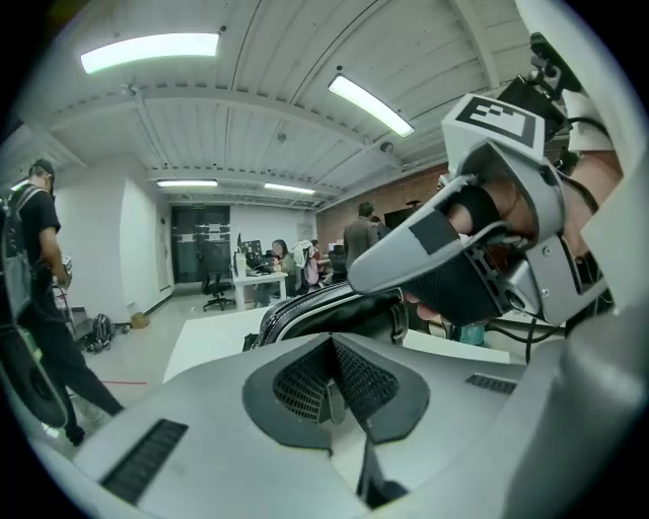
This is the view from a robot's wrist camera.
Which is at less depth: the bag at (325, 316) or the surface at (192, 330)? The bag at (325, 316)
